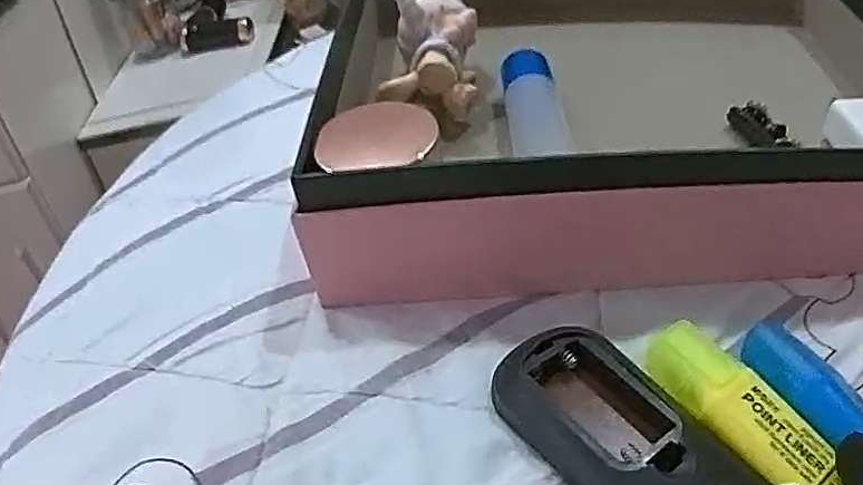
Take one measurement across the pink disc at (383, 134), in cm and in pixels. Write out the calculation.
Real span ~ 4.4 cm
Endpoints: (315, 142), (438, 129)
Span in the image = sqrt((438 - 315)**2 + (142 - 129)**2) = 124 px
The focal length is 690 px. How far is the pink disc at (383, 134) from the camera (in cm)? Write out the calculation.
Distance = focal length * real span / span in the image = 690 * 4.4 / 124 = 24.5 cm
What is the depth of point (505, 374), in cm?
21.4
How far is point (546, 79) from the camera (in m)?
0.30
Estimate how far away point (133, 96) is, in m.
0.96
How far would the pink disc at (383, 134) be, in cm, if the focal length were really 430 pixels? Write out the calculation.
Distance = focal length * real span / span in the image = 430 * 4.4 / 124 = 15.3 cm
